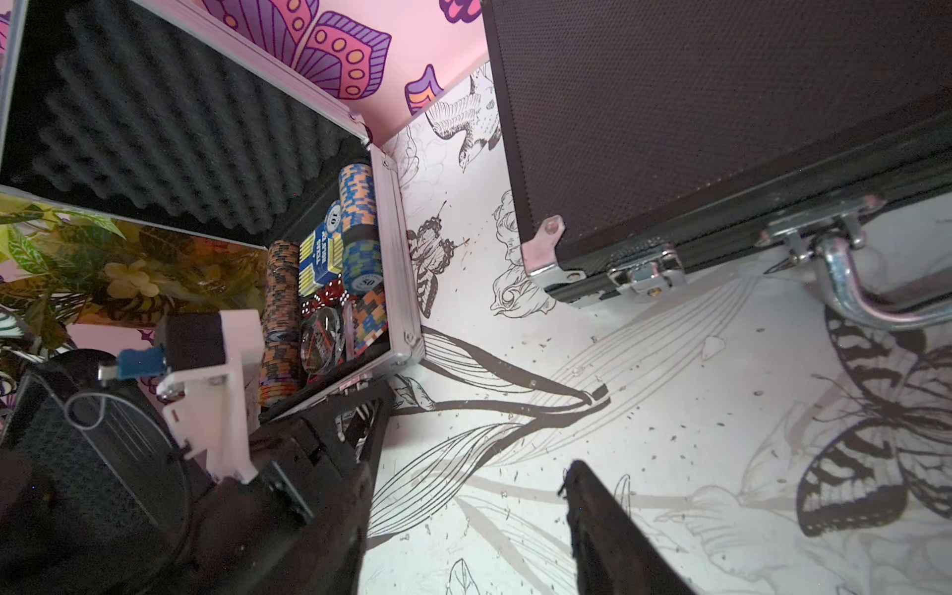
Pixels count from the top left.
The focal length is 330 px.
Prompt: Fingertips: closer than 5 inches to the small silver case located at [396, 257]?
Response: no

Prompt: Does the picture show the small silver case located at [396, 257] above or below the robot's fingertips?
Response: above

